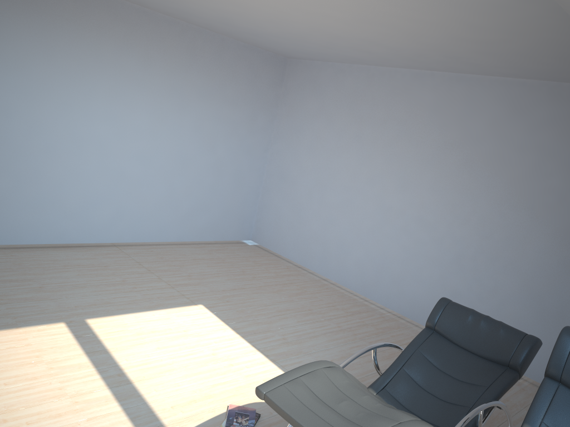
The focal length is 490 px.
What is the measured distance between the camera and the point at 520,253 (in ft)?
16.5

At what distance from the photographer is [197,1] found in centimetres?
476

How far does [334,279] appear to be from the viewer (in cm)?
675

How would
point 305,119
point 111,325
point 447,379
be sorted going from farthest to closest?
point 305,119, point 111,325, point 447,379

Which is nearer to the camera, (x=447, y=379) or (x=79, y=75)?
(x=447, y=379)

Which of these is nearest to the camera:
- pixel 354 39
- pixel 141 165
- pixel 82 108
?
pixel 354 39

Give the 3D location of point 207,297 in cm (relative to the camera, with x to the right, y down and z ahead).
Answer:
(-84, 91, 531)

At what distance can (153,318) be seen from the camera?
455 cm

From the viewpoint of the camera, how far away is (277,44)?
637 cm

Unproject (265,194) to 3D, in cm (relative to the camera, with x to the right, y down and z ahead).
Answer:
(-30, -29, 776)

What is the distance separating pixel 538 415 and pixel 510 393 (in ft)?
7.71

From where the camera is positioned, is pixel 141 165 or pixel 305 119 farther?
pixel 305 119

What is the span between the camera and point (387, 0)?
336cm

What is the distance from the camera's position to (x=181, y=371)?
12.3 ft

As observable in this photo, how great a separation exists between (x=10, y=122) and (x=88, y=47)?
1.17 m

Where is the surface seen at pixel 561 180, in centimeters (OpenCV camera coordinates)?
(269, -32, 479)

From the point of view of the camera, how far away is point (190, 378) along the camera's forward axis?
12.1 ft

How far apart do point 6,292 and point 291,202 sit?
401 centimetres

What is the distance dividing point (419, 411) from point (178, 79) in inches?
192

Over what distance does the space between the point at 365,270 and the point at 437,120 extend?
2065 millimetres

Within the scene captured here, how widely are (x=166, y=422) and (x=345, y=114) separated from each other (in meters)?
4.71

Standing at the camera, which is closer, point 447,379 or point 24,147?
point 447,379

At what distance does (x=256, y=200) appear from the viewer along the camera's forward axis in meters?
7.84
